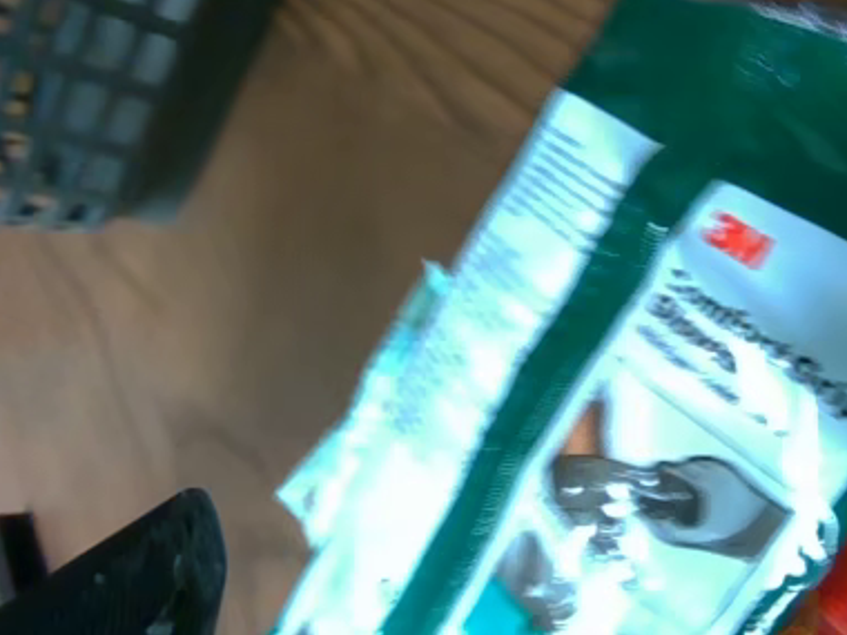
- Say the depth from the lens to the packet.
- 15.2 cm
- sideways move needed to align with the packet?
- right: 5.9 cm
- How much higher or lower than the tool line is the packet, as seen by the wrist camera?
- up: 2.5 cm
